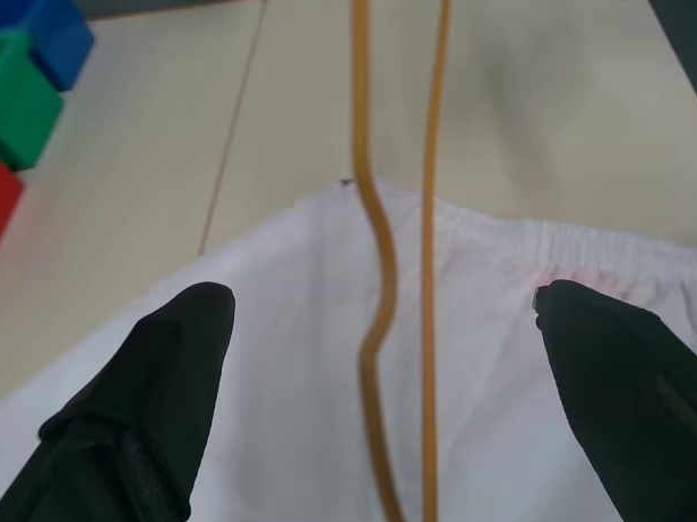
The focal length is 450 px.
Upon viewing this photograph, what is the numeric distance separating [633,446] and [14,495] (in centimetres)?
8.7

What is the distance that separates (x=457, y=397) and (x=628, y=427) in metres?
0.16

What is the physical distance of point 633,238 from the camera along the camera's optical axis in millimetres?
252

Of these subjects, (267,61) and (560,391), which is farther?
(267,61)

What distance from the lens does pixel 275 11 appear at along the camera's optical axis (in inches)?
19.45

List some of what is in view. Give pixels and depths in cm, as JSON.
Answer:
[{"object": "elastic waistband", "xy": [575, 254], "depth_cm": 25.3}]

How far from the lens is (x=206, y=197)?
36.3cm

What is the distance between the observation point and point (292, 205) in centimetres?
33.4

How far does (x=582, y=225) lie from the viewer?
0.935 ft

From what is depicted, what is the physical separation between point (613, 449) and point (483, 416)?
0.15 m

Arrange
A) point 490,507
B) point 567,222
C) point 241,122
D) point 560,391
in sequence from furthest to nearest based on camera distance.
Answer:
point 241,122
point 567,222
point 490,507
point 560,391

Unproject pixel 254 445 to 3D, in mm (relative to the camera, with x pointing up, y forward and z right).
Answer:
(-97, 230, -49)

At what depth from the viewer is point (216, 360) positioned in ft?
0.29

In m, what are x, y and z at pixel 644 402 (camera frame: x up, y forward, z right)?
(-0.022, 0.067, 0.045)

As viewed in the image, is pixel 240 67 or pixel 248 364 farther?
pixel 240 67

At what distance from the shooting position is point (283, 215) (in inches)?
12.17

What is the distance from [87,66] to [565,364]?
61.8cm

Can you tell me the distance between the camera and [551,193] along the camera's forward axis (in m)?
0.30
